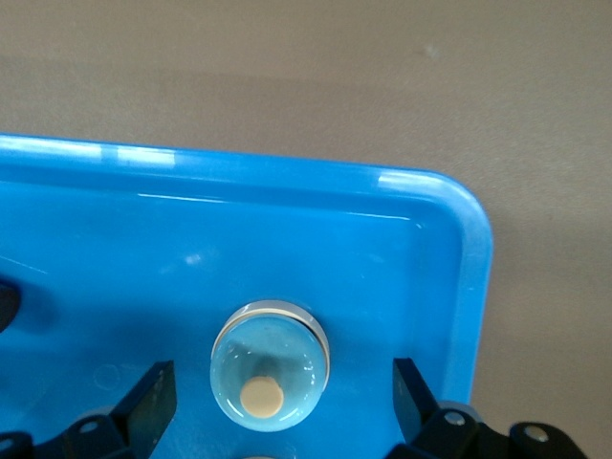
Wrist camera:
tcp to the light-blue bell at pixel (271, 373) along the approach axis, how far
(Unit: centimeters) 0.7 centimeters
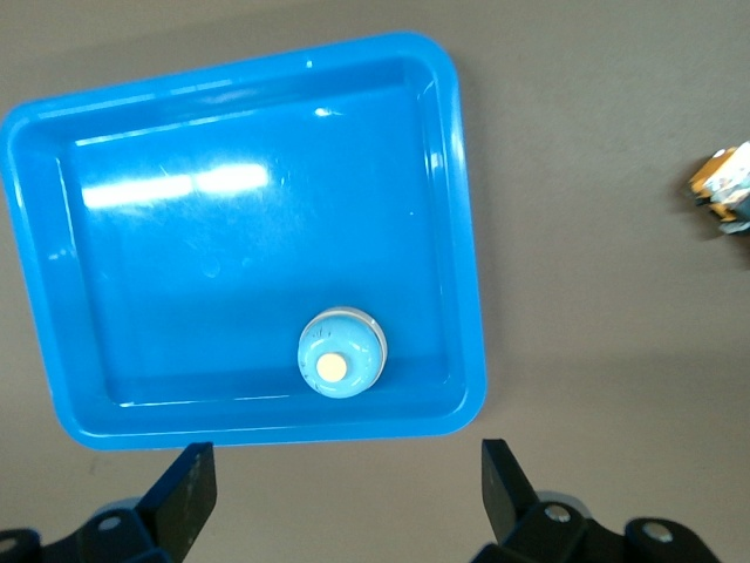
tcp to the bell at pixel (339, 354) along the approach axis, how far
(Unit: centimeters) 13.8 centimeters
